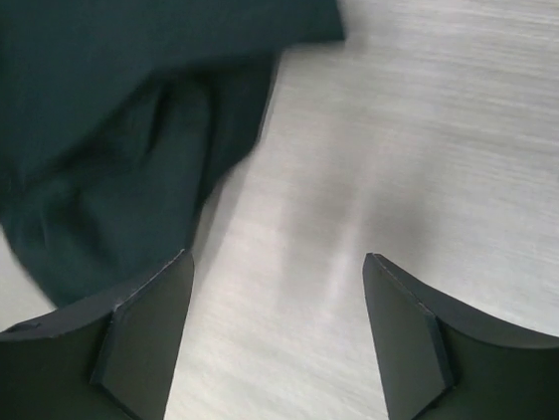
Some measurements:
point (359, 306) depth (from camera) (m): 0.219
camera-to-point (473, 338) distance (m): 0.068
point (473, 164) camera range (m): 0.192
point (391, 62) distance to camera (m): 0.203
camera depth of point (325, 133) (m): 0.219
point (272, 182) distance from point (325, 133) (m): 0.043
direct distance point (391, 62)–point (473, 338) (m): 0.170
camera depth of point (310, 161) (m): 0.223
